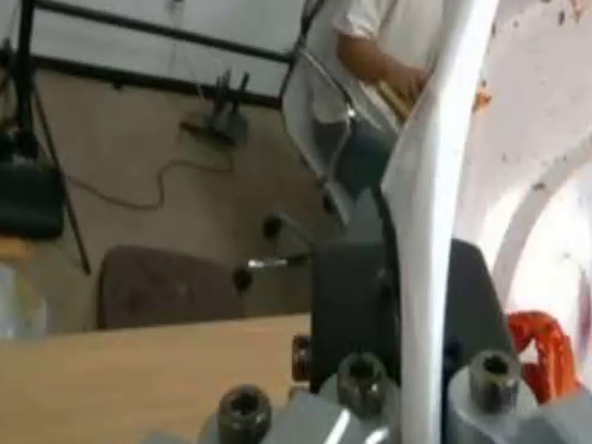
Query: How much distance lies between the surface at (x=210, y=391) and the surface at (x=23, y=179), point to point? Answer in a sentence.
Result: The surface at (x=210, y=391) and the surface at (x=23, y=179) are 151 cm apart.
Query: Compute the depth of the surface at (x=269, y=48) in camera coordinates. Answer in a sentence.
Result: The range from the camera to the surface at (x=269, y=48) is 321 cm.
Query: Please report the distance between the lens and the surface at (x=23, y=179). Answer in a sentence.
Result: From the viewpoint of this photo, the surface at (x=23, y=179) is 192 cm away.
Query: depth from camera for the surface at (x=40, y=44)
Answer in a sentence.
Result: In camera coordinates, the surface at (x=40, y=44) has a depth of 265 cm.
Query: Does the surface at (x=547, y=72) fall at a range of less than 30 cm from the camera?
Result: yes
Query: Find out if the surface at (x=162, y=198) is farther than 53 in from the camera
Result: yes
